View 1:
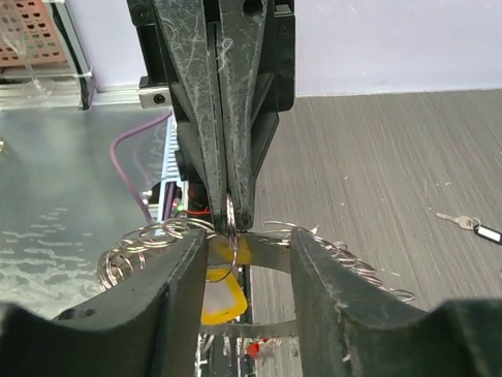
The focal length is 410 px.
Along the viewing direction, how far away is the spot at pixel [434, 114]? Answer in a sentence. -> The distance from the camera to the spot at pixel [434, 114] is 77.1cm.
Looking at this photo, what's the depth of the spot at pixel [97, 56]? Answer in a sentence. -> The camera sees the spot at pixel [97, 56] at a depth of 77.5cm.
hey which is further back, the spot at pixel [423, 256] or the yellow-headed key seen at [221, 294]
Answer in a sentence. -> Of the two, the spot at pixel [423, 256] and the yellow-headed key seen at [221, 294], the farther is the spot at pixel [423, 256].
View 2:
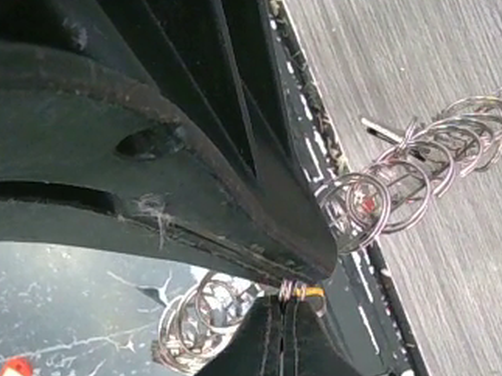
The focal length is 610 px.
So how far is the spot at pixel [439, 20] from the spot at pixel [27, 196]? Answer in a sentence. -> The distance from the spot at pixel [439, 20] to the spot at pixel [27, 196] is 36.4cm.
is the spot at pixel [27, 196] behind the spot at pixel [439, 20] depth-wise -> No
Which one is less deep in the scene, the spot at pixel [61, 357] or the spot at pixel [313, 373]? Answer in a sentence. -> Comparing how far the spot at pixel [61, 357] and the spot at pixel [313, 373] are from the camera, the nearer is the spot at pixel [313, 373].
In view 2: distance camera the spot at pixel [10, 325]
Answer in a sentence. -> Relative to the camera, the spot at pixel [10, 325] sits at a depth of 51.1cm.
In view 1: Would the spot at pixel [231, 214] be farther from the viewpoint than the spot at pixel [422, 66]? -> No
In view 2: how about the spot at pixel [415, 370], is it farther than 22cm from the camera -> Yes
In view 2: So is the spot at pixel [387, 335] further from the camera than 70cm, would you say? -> No
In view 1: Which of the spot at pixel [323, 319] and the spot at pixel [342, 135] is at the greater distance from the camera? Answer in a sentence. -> As for the spot at pixel [323, 319] and the spot at pixel [342, 135], the farther away is the spot at pixel [342, 135].
